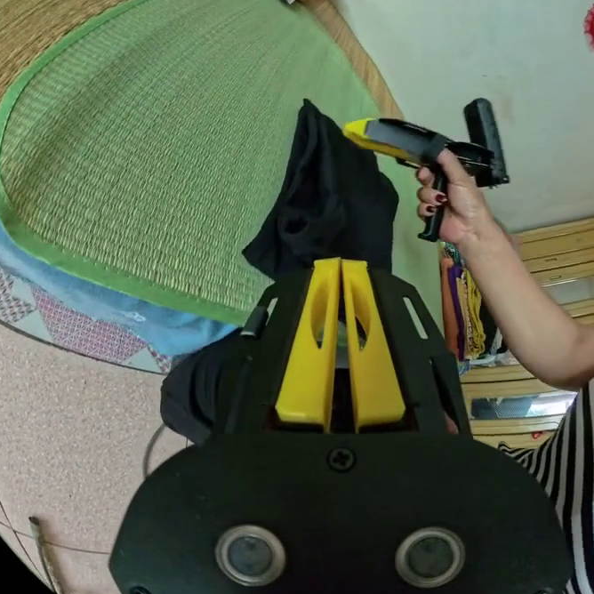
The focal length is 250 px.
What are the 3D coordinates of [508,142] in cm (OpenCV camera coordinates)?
(119.1, -88.1, 91.7)

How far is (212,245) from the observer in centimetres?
24.9

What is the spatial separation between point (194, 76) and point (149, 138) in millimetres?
119

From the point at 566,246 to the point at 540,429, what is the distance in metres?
1.52

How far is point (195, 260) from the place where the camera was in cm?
23.4

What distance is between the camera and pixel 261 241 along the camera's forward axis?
277 mm

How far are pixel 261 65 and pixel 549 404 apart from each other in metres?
2.47

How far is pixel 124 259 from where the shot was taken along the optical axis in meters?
0.18

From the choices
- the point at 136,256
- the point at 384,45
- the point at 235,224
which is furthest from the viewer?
the point at 384,45

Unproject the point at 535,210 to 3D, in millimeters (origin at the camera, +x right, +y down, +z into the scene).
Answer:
(1898, -666, 1324)

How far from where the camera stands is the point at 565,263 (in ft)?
4.04

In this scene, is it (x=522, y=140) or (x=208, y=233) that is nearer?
(x=208, y=233)

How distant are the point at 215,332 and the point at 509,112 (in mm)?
1596

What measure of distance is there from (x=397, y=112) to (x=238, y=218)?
3.681 ft

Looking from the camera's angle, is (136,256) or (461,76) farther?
(461,76)

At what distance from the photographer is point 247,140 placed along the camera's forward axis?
292 mm

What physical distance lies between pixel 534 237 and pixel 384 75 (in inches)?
73.42

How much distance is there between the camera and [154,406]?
742mm

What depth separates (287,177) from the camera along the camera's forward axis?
1.096 feet

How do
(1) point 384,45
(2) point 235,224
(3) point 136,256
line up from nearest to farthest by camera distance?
(3) point 136,256 < (2) point 235,224 < (1) point 384,45

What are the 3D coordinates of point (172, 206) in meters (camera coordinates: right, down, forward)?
(-0.122, -0.082, 0.218)

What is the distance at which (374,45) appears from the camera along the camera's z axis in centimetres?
68.9

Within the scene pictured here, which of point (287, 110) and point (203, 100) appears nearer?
point (203, 100)
